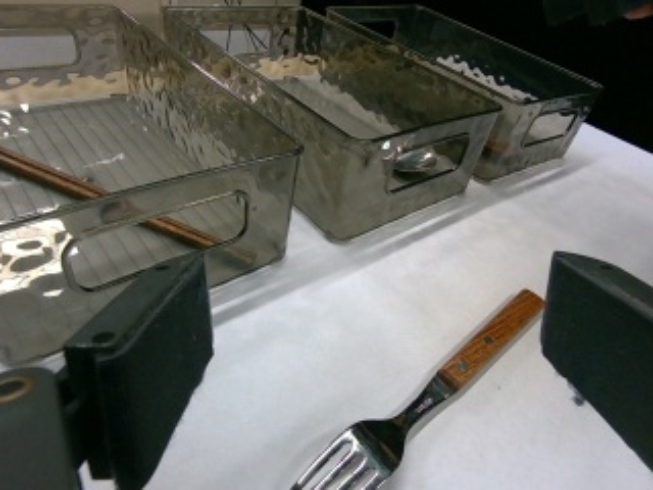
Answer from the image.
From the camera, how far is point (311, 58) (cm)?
49.8 centimeters
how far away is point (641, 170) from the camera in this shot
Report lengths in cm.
47.3 centimeters
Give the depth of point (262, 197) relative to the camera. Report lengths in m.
0.227 meters
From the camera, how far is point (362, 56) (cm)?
43.6 centimeters
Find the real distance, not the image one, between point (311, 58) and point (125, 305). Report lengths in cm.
47.9 centimeters
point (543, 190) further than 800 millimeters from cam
no
